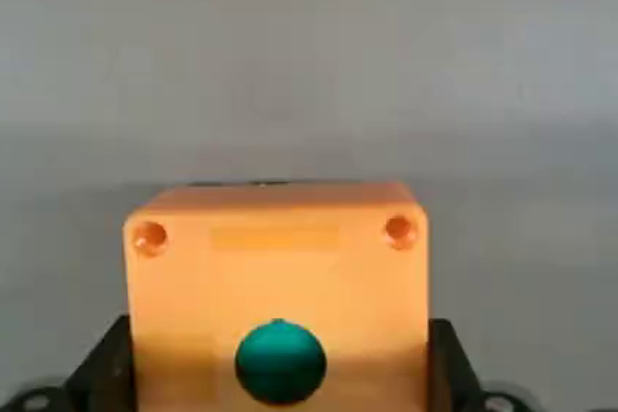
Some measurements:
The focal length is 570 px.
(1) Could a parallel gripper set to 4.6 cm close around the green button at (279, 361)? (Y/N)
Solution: Y
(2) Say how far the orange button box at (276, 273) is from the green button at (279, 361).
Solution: 23 mm
